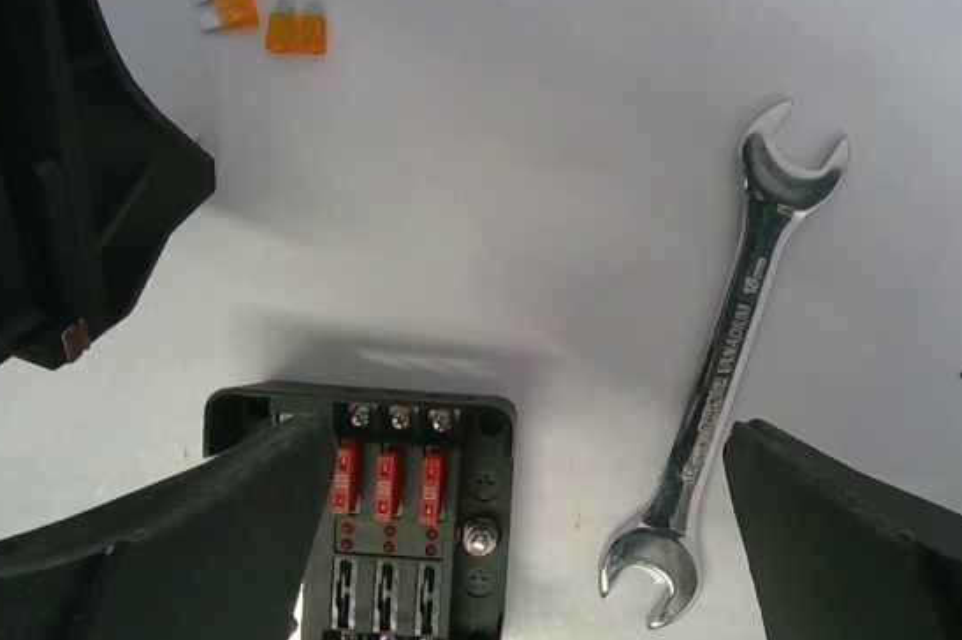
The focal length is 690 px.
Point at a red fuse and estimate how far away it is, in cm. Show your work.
Position in the image: (435, 459)
Opposite edges: (429, 524), (435, 453)
Apparent size = √((435 − 429)² + (524 − 453)²) = 71 px
Real size ≈ 2.0 cm
Distance from the camera = focal length × real size / apparent size = 690 × 2.0 / 71 = 19.4 cm
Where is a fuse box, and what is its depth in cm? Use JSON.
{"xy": [403, 591], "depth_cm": 20.3}
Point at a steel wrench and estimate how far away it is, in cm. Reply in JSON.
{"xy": [781, 190], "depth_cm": 21.8}
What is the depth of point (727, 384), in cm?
22.1
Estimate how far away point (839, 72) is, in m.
0.22
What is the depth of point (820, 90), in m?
0.22
